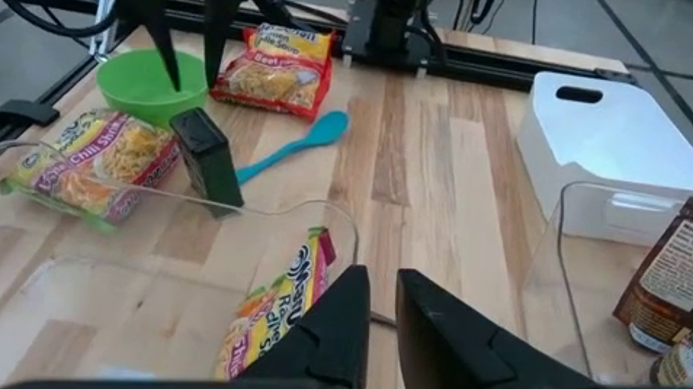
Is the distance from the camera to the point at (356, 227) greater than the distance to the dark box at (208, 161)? yes
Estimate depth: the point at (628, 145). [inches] It's roughly 22.3in from the lens.
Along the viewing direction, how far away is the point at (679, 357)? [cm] I'd estimate 32.0cm.
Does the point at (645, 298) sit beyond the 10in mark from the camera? yes
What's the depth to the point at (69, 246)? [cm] Roughly 38.4cm.
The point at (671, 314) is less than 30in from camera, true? yes
